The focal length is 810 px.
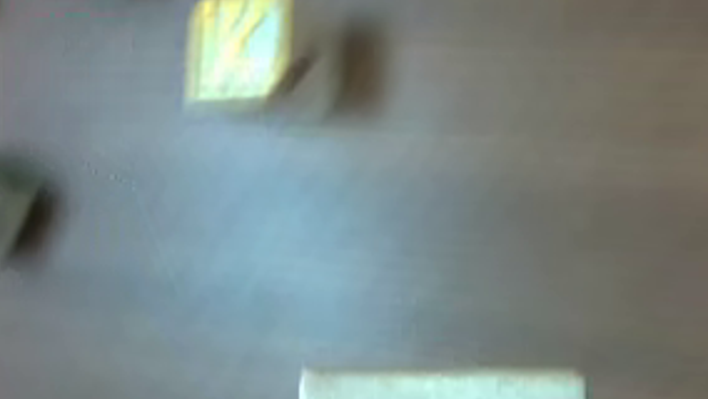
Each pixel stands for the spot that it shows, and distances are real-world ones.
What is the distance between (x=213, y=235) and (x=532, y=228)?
0.106 m

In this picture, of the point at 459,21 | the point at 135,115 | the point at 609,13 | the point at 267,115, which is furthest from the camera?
the point at 135,115

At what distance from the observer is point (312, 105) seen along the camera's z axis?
25.1cm

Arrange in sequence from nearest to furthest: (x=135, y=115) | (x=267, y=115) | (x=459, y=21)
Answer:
(x=459, y=21)
(x=267, y=115)
(x=135, y=115)

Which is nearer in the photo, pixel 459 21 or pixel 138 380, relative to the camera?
pixel 459 21

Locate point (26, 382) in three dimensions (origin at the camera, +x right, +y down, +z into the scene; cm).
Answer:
(-11.6, 6.6, 29.8)

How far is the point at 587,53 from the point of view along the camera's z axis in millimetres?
221

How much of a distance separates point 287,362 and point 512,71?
0.111m

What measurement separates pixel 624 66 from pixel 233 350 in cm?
14.7

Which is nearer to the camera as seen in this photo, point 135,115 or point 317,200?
point 317,200

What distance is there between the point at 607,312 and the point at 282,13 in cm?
12.1

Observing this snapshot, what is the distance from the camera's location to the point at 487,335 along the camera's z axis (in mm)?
224

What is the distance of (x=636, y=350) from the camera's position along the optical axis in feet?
0.672

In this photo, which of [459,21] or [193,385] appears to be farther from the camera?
[193,385]

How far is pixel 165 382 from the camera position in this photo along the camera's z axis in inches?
10.68

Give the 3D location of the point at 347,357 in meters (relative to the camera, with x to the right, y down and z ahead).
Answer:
(-0.001, 0.048, 0.242)

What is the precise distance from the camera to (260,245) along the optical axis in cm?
26.1

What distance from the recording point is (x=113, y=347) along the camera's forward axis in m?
0.283

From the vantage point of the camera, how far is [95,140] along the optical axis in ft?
0.973

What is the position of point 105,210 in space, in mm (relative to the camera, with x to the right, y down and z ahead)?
(-84, 4, 291)

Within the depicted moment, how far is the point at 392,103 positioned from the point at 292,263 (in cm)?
5.8

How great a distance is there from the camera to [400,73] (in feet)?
0.808

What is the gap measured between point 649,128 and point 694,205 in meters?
0.024
